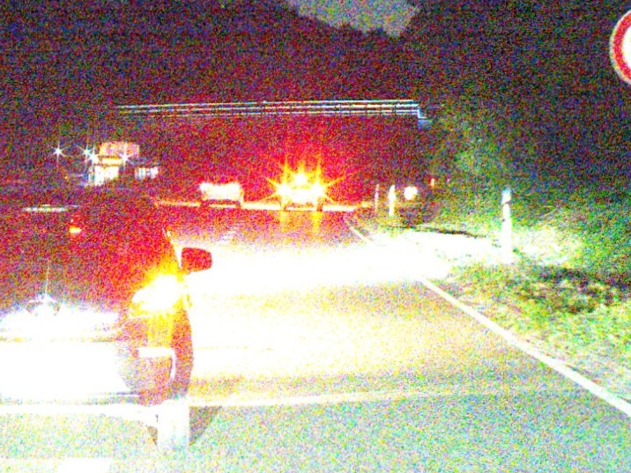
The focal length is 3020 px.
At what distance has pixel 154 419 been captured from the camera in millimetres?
15444

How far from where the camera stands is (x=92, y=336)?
1538 centimetres

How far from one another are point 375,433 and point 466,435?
1.87ft

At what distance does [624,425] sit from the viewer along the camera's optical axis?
1903 centimetres

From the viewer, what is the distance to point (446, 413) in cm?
2006

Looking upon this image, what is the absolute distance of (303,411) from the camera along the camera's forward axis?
65.9 ft

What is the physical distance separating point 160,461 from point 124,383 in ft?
4.18

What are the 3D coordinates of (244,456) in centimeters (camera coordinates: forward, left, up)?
(1682, 39, -122)

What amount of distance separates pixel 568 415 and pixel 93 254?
5255 millimetres

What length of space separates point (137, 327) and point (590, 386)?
26.4 ft

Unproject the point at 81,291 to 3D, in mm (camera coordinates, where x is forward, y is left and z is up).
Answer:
(15458, 1201, -281)

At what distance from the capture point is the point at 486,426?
1898cm

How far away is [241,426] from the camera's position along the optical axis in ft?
61.8

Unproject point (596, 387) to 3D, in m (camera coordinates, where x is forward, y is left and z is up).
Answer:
(22.68, -2.09, -1.12)

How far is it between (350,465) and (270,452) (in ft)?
3.10

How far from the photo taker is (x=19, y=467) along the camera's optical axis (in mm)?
15919

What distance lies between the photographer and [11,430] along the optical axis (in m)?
15.7

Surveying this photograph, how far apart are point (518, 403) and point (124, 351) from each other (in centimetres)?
586
